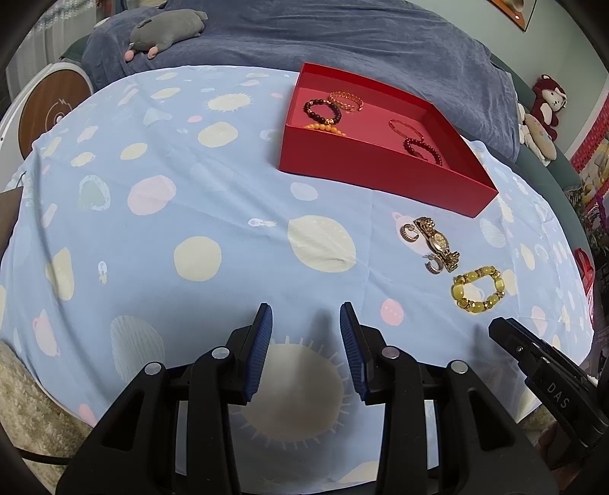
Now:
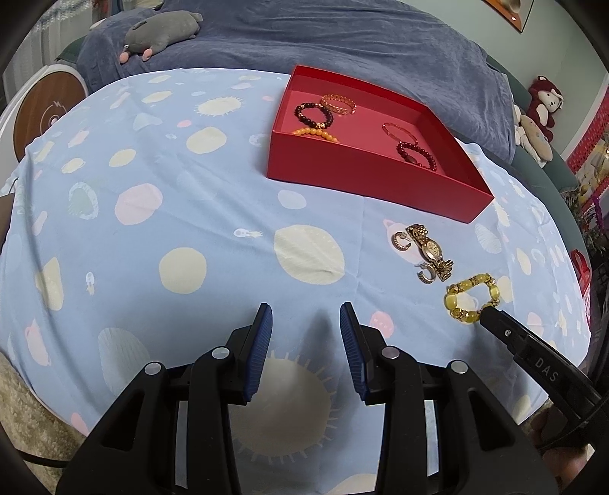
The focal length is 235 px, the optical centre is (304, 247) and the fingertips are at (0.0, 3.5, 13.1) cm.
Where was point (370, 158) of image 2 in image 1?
[379, 153]
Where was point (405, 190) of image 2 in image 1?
[412, 184]
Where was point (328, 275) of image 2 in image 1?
[340, 263]
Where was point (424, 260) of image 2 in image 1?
[431, 251]
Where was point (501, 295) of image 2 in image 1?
[506, 288]
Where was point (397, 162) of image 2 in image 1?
[405, 156]
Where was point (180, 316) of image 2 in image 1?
[194, 304]
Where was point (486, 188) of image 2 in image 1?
[491, 183]
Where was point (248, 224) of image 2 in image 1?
[262, 214]
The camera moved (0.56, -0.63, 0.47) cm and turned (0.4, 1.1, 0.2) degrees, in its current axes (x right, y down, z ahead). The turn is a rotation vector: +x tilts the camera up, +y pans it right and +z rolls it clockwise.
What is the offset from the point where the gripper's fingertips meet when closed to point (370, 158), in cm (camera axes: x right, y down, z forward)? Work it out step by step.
Same point in image 1: (379, 153)
Lens distortion: small
With the camera's turn undone = (379, 153) rotated by (-0.4, -1.1, -0.2) degrees = (374, 155)
Shift in x = 374 - 370 = 4 px, too small to triangulate
Depth ≈ 17.3 cm
Right of the camera ≈ 5.3 cm
Down from the camera ≈ -7.1 cm
From the fingertips = (right, down, depth) - fingertips = (5.3, -7.1, 17.3) - (0.0, 3.5, 13.1) = (5.3, -10.6, 4.2) cm
Between the fingers? no
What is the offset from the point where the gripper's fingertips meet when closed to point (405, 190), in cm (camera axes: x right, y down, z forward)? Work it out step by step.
Same point in image 1: (412, 184)
Lens distortion: too large to triangulate
Depth ≈ 20.0 cm
Right of the camera ≈ 9.4 cm
Down from the camera ≈ -5.3 cm
From the fingertips = (right, down, depth) - fingertips = (9.4, -5.3, 20.0) - (0.0, 3.5, 13.1) = (9.4, -8.8, 6.9) cm
Between the fingers? no
